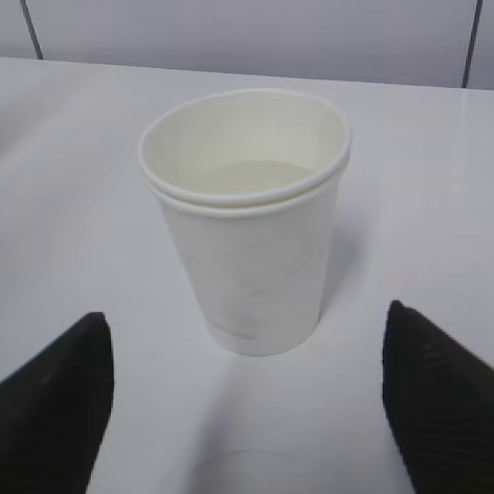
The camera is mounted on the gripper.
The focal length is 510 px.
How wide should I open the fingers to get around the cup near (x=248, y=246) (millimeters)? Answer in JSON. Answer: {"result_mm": 61}
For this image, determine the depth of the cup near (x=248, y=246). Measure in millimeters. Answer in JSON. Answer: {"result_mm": 164}
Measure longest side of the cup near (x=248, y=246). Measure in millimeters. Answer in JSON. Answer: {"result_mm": 102}
